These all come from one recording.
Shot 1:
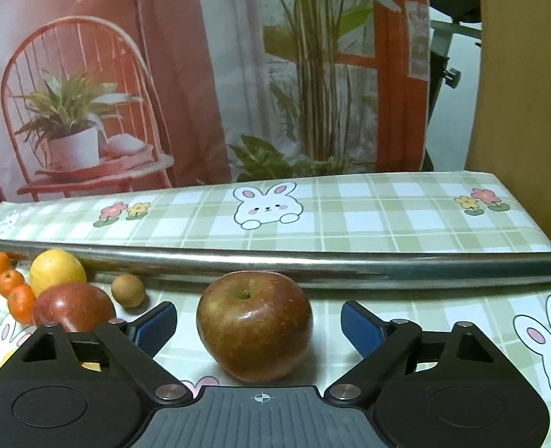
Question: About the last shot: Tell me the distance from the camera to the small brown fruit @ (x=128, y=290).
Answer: Around 8.0 inches

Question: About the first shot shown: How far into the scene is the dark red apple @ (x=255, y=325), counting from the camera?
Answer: Around 5.2 inches

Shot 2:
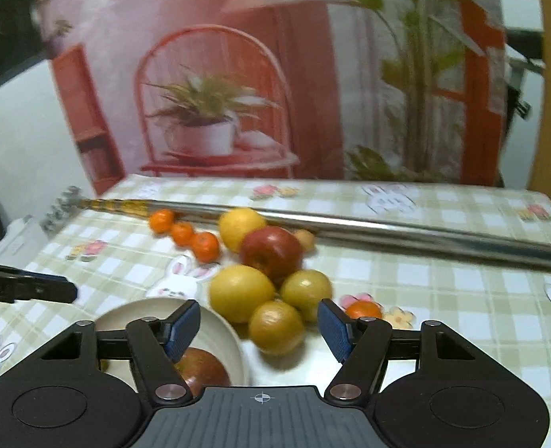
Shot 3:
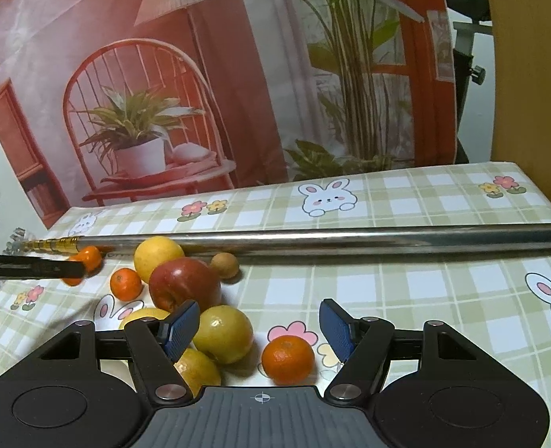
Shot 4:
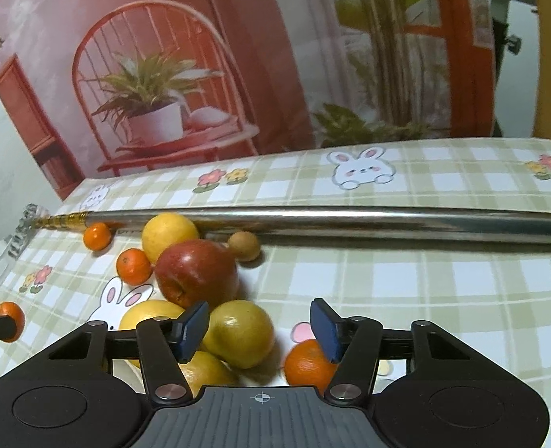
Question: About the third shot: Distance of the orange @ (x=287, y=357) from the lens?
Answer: Around 7.2 inches

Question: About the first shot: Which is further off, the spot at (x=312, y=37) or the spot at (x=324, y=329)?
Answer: The spot at (x=312, y=37)

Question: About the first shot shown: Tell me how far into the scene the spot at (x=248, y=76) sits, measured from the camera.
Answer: Around 17.8 inches

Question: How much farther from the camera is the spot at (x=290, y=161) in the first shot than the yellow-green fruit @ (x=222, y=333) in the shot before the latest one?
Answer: 13.6 inches

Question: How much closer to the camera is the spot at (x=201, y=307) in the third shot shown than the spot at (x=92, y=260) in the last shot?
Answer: 3.9 inches

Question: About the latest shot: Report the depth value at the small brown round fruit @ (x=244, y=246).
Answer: Around 9.9 inches

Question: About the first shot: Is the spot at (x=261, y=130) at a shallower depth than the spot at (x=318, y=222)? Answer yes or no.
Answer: No

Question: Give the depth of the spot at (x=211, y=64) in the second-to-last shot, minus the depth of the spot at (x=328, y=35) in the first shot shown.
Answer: 4.1 inches

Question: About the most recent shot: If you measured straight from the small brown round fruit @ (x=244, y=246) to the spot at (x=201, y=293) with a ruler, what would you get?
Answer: Around 2.6 inches

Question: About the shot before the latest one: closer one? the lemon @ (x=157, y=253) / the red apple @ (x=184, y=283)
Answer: The red apple

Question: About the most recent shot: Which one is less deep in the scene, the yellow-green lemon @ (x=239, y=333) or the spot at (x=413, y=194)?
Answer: The yellow-green lemon @ (x=239, y=333)

